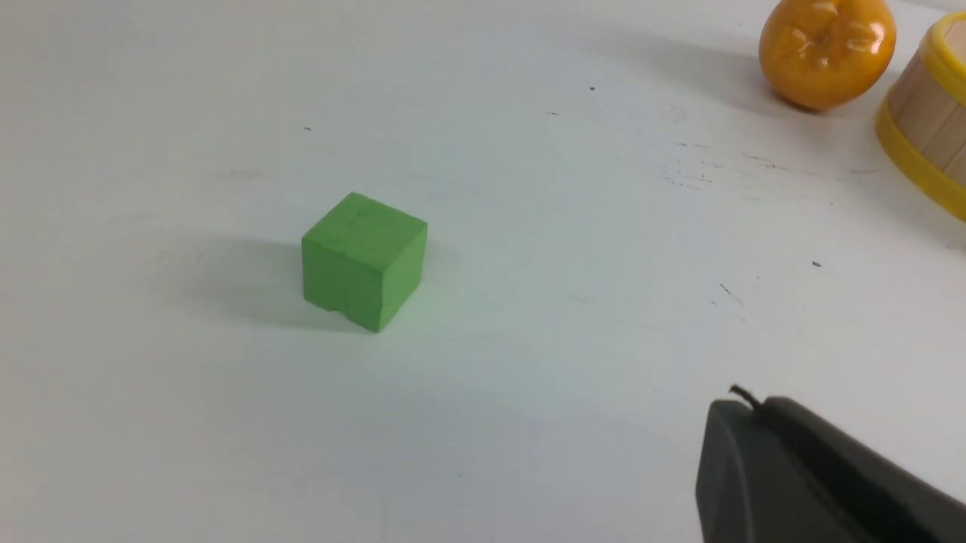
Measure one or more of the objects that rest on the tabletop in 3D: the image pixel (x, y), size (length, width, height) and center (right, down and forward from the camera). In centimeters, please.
1. green cube block: [363, 260]; [3.8, 3.4, 3.3]; [-4.5, -0.2, 26.7] cm

